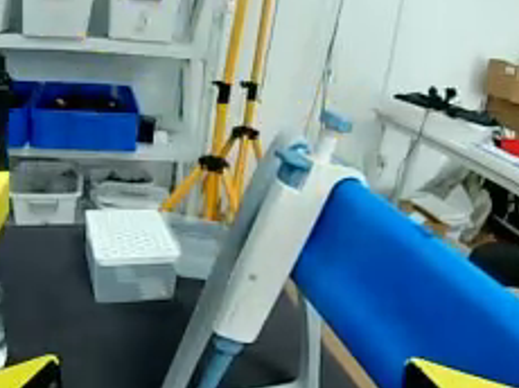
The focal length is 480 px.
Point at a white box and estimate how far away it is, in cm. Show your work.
Location: (132, 251)
Endpoints: (89, 257), (177, 257)
Apparent size = 177 - 89 = 88 px
Actual size ≈ 10.5 cm
Distance = focal length · actual size / apparent size = 480 · 10.5 / 88 = 57.3 cm
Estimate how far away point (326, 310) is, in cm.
24.1
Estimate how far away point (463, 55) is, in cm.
284.3
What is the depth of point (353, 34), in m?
2.55
